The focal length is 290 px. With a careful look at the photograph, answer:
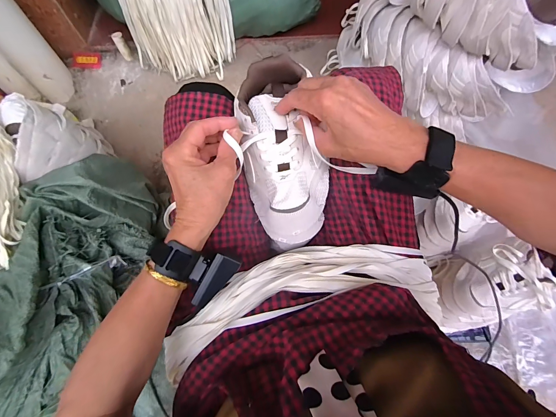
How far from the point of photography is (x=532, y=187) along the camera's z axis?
258 millimetres

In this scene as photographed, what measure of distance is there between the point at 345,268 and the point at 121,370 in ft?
0.836

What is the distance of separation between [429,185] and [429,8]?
0.505 m

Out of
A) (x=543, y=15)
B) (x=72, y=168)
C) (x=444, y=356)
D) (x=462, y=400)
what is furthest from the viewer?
(x=543, y=15)

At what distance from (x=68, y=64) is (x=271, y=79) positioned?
89.7 centimetres

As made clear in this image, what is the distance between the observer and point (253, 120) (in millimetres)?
354

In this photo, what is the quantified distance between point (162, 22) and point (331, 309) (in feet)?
2.657

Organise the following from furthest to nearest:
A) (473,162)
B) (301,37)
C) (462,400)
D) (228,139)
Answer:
(301,37)
(228,139)
(473,162)
(462,400)

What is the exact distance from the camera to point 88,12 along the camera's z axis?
91.4cm

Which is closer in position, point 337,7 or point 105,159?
point 105,159

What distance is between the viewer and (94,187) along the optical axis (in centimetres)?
56.8

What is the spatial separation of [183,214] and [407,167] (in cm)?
23.5

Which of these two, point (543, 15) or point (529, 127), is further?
point (529, 127)

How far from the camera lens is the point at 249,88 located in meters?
0.386

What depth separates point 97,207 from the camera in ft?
1.869

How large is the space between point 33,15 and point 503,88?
51.04 inches

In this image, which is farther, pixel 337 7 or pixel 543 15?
pixel 337 7

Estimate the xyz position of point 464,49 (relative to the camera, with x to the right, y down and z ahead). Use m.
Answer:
(0.392, -0.333, 0.616)

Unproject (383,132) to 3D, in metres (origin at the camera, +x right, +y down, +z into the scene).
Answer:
(0.103, -0.074, 0.286)

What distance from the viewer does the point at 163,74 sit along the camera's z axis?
2.963 ft

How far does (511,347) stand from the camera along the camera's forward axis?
0.680 meters

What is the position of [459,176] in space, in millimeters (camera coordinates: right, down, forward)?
(173, -31, 279)

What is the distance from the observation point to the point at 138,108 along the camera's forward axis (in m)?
0.901
